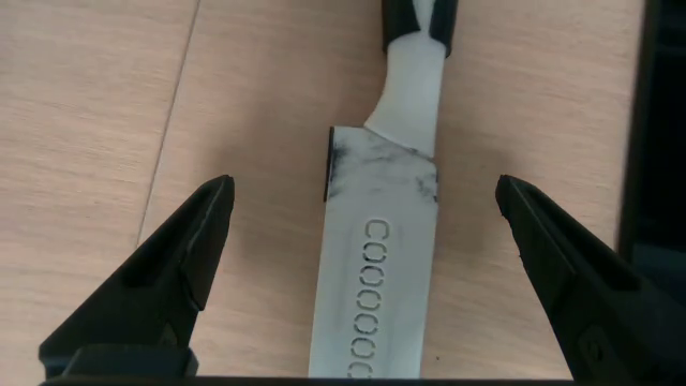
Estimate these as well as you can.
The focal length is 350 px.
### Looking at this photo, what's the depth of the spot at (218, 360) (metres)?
The camera is 0.138 m from the spot at (218, 360).

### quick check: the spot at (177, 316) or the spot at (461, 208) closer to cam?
The spot at (177, 316), I think.

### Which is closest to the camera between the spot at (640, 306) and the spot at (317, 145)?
That's the spot at (640, 306).

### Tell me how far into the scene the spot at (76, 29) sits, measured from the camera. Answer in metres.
0.150 m or so.

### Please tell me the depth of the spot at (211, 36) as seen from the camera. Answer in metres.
It's about 0.150 m away.

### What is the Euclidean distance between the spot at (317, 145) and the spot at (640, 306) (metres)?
About 0.112 m.

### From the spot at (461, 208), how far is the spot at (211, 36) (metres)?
~0.129 m

